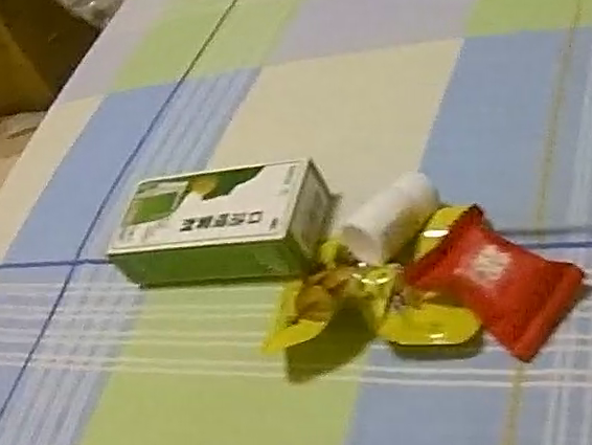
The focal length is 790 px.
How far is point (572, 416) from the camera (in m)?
0.311
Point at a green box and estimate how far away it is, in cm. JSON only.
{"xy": [220, 221], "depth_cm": 39.6}
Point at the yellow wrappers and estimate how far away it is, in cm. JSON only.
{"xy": [429, 323], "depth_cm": 34.8}
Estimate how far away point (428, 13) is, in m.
0.510
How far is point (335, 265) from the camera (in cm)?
39.5
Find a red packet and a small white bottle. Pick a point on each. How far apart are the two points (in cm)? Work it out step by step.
Red packet: pixel (491, 280), depth ≈ 33.7 cm
Small white bottle: pixel (385, 217), depth ≈ 36.6 cm
Offset across the image ≈ 5.6 cm
Depth offset = 36.6 - 33.7 = 2.9 cm
Straight-line distance = √(offset across the image² + depth offset²) = √(5.6² + 2.9²) = 6.3 cm
